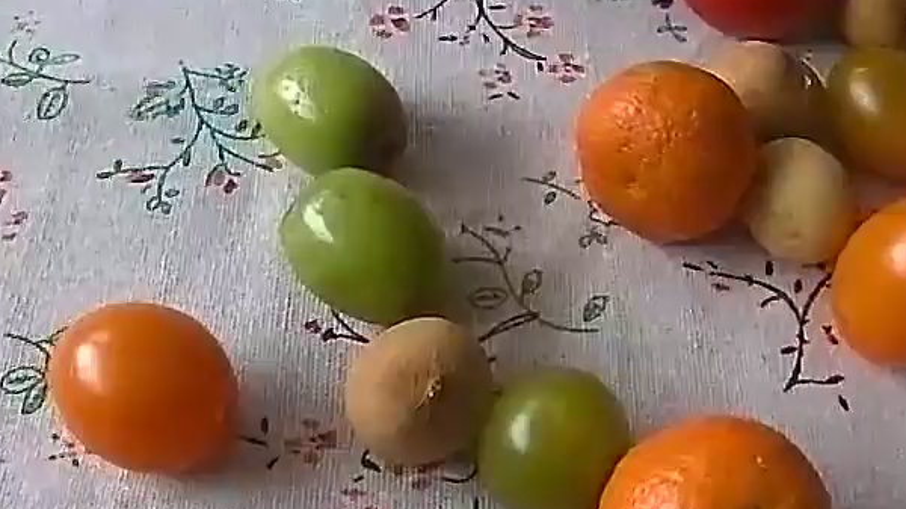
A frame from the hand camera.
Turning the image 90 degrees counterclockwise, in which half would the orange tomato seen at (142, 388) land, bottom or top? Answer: bottom
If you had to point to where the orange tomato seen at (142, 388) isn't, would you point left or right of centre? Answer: right
